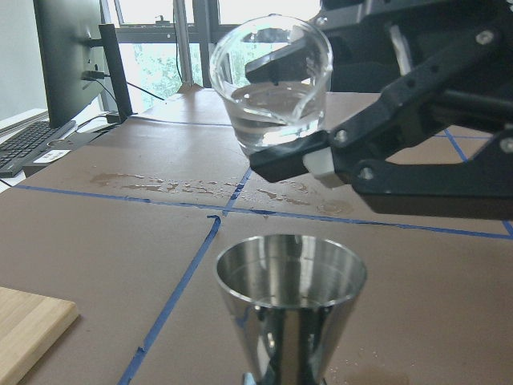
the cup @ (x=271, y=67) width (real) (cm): 4.7
